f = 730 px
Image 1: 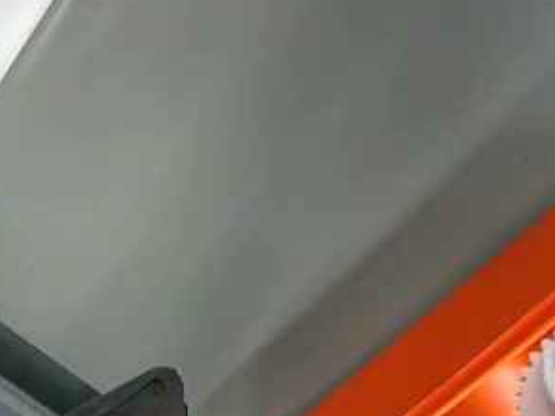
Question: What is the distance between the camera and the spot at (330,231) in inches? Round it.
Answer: 9

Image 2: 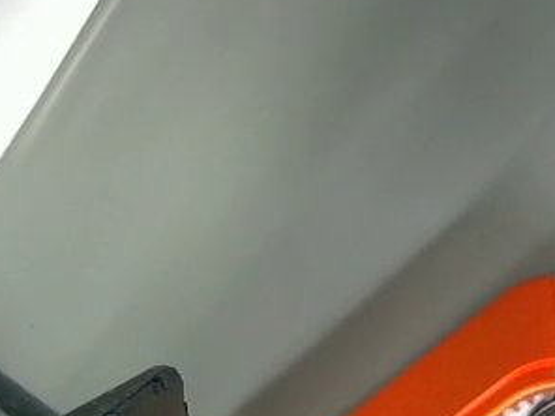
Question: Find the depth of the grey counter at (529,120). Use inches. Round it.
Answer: 8

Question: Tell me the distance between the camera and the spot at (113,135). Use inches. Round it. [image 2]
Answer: 10

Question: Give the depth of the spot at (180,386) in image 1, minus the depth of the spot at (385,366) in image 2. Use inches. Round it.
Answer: -4

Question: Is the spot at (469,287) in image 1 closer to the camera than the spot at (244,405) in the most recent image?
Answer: Yes.

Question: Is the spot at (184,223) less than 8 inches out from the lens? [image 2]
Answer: No.

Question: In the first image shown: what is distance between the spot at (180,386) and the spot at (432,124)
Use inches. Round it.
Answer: 4

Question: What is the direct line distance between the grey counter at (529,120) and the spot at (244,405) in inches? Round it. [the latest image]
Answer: 5

